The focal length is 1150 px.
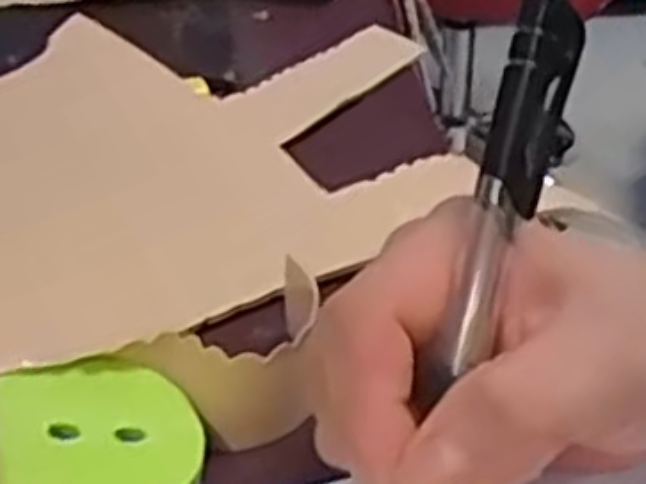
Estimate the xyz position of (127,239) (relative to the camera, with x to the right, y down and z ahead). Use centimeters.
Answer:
(-9.3, -0.1, 55.3)

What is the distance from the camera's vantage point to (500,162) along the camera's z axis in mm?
246

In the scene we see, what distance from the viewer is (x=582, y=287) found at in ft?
0.816

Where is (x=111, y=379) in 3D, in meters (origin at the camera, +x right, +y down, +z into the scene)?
(-0.055, 0.036, 0.300)

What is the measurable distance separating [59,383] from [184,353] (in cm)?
3.3

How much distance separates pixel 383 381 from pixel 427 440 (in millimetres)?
15

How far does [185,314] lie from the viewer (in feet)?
1.987

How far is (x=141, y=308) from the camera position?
0.591 m

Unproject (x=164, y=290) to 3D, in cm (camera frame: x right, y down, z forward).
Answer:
(-8.0, 2.5, 58.8)

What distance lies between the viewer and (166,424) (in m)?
0.295

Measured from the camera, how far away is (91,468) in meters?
0.279

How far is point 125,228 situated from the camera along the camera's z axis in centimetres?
54.7

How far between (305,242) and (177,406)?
1.026 ft

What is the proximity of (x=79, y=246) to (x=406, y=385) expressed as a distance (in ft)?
1.096

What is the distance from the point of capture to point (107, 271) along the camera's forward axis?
0.564m

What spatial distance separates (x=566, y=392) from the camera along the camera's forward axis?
0.752ft
